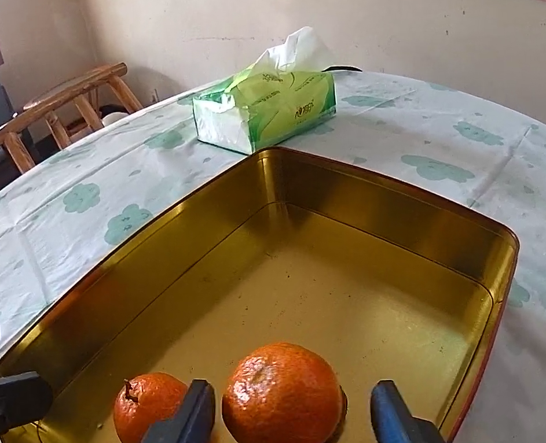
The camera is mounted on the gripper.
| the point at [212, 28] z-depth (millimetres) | 1312 |
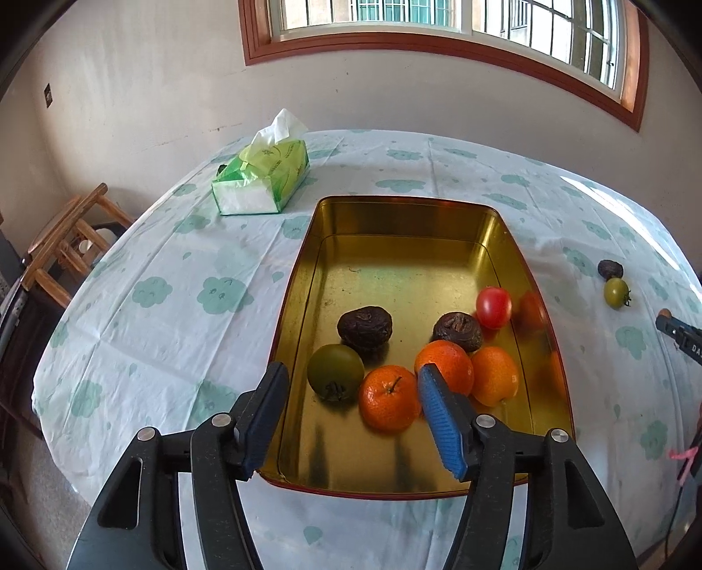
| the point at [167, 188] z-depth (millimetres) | 1110 |
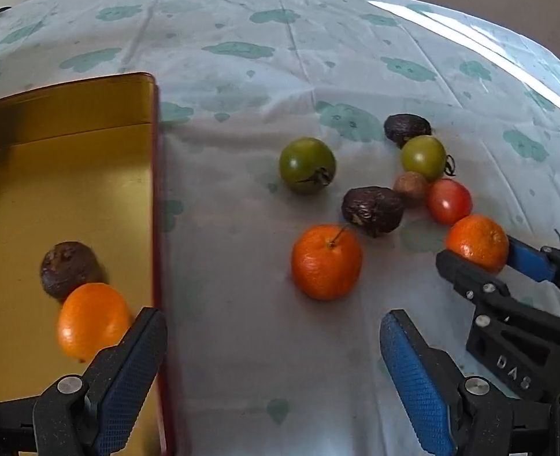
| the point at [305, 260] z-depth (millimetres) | 178 |
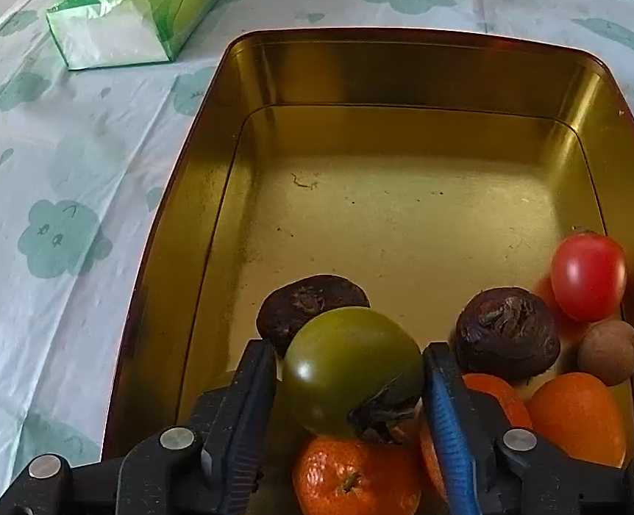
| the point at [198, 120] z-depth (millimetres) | 160 |
